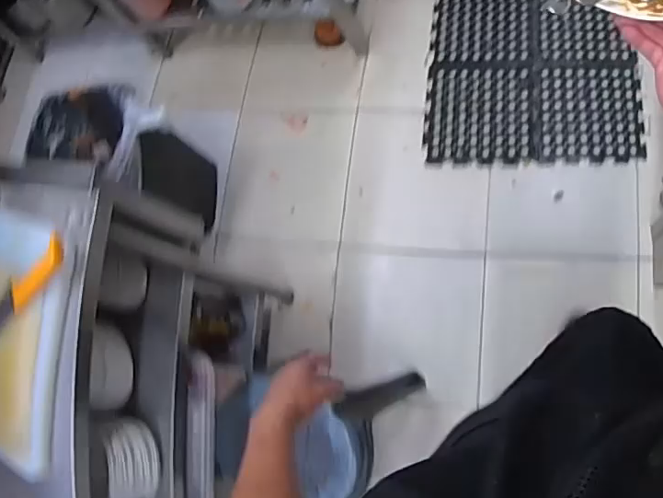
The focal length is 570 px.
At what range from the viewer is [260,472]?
1.848ft

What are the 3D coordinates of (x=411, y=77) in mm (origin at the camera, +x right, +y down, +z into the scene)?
(227, -497, 1586)

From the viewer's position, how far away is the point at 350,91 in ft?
5.45

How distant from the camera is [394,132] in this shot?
62.48 inches

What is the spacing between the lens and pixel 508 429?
0.32m

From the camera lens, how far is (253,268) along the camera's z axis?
163.8 centimetres

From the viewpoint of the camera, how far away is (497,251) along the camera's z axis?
1426mm

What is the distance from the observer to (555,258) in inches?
54.19

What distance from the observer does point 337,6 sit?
4.906 ft

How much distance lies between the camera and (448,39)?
1.57 meters
